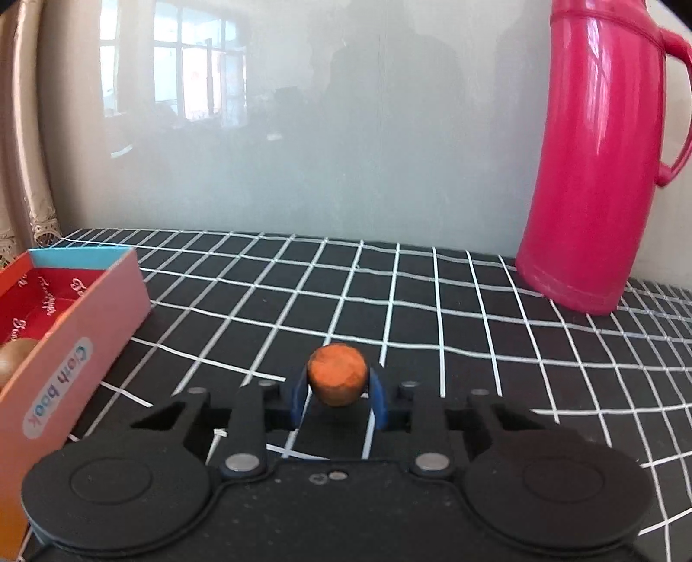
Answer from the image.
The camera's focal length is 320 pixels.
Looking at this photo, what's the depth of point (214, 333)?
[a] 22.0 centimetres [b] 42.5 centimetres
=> a
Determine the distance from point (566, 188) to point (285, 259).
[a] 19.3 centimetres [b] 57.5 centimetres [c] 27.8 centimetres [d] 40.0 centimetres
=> c
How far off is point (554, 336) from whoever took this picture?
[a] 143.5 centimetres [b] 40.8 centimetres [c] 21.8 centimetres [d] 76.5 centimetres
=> c
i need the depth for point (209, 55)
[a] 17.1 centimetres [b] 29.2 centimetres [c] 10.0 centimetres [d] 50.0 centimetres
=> b
